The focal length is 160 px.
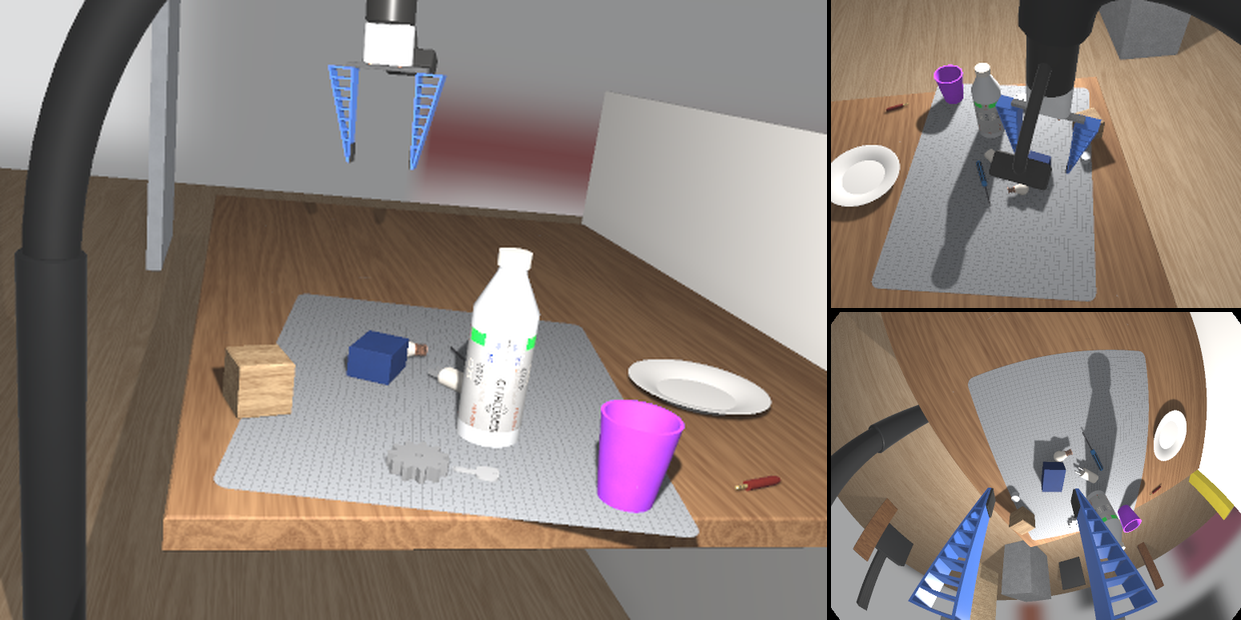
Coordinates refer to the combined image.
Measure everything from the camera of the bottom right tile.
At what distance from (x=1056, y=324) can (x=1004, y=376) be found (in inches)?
5.76

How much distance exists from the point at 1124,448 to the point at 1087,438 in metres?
0.111

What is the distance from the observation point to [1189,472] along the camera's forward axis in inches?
16.21

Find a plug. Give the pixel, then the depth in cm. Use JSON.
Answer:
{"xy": [1088, 475], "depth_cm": 35.8}

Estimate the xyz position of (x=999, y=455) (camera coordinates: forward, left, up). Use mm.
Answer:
(340, 83, 22)

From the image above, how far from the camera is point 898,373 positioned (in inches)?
25.56

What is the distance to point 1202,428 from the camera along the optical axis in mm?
311

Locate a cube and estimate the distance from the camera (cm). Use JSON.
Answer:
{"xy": [1022, 520], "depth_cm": 38.1}

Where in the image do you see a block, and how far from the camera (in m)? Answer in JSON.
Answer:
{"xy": [1053, 476], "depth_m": 0.335}

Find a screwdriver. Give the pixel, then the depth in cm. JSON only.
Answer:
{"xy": [1095, 455], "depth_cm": 33.9}

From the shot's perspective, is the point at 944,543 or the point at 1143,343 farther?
the point at 944,543

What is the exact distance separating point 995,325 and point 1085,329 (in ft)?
0.565

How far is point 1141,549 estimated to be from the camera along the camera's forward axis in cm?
189.0

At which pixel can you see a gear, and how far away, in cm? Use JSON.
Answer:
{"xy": [1072, 523], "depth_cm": 45.9}

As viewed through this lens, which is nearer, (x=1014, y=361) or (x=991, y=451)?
(x=1014, y=361)

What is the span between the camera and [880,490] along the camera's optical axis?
1169 millimetres

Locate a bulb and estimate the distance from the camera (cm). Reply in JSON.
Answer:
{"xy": [1062, 455], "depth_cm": 32.3}

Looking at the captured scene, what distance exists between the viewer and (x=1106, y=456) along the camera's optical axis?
0.355m

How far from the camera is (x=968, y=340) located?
0.208 meters

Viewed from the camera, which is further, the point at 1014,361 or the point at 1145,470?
the point at 1145,470

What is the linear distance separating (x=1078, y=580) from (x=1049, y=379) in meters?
2.219

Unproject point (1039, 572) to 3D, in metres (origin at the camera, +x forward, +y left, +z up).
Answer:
(1.386, -0.038, -1.131)

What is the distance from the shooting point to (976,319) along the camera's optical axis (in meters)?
0.186
